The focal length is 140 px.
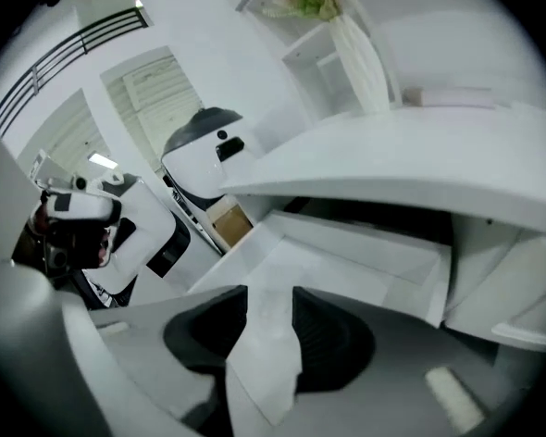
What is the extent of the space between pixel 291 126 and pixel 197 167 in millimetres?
582

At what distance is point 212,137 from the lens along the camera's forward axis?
592 millimetres

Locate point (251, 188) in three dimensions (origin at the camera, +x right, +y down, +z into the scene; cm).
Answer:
(-2.9, -4.1, 18.5)

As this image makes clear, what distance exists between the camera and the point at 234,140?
2.172 ft

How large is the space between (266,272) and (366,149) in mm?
309

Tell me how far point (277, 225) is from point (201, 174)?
0.495 metres

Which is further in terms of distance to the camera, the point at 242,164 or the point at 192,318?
the point at 242,164

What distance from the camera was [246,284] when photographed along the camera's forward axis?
1.049 ft

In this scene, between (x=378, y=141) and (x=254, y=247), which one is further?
(x=254, y=247)

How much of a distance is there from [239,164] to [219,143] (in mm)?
144

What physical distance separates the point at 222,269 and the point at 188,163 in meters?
0.569

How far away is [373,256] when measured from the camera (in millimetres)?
196

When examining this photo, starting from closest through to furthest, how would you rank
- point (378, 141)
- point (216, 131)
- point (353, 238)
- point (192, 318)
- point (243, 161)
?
point (192, 318) → point (378, 141) → point (353, 238) → point (216, 131) → point (243, 161)

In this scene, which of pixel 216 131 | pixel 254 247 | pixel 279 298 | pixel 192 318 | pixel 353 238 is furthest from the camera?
pixel 216 131

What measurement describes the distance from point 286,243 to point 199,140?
61.3 centimetres

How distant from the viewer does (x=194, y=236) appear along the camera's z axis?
70.7 centimetres

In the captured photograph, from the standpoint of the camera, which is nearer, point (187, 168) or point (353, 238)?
point (353, 238)

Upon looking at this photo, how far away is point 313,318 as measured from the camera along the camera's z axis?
82 mm

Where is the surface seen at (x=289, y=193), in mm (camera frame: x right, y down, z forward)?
(16, -25, 138)

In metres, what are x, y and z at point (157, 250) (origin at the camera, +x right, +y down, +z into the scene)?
(-0.523, 0.146, 0.520)

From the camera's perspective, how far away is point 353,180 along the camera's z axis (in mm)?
87

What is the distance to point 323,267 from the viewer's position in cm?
27.3

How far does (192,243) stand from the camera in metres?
0.671
